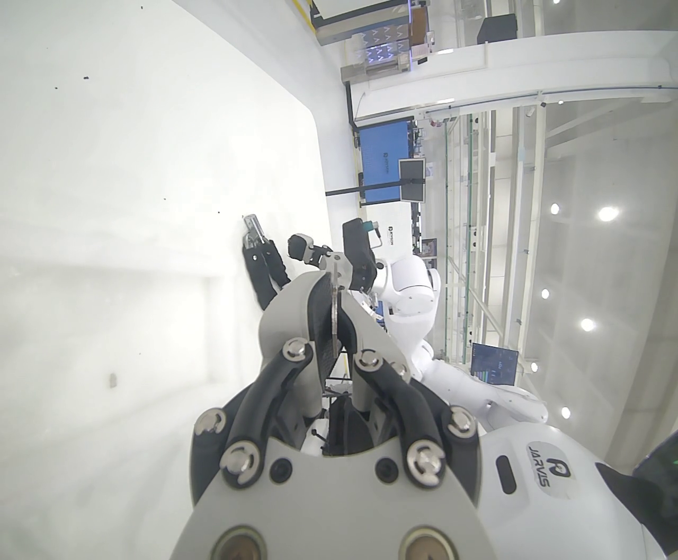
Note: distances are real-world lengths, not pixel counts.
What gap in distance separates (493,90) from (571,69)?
915mm

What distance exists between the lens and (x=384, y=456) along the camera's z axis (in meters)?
0.061

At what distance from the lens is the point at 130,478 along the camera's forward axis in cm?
19.8

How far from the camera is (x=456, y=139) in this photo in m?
4.372

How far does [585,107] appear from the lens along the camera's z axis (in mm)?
3069

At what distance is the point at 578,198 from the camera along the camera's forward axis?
340.2 centimetres

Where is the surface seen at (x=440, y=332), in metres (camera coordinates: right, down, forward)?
(2.342, 0.955, 5.367)

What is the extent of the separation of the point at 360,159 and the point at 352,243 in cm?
410.5

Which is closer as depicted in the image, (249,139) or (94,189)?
(94,189)

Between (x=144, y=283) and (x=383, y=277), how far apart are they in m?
0.346

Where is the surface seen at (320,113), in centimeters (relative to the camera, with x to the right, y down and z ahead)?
(-12.0, -201.3, 286.9)

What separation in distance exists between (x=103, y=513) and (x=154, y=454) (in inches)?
2.09

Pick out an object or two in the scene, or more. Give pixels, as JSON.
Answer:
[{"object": "key", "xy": [335, 297]}]

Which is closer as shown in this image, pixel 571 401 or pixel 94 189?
pixel 94 189

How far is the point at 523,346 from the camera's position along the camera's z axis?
420.3cm

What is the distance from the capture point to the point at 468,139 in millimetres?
4228

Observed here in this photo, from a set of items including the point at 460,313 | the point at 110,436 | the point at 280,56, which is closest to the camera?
the point at 110,436

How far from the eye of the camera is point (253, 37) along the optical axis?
5.764 ft
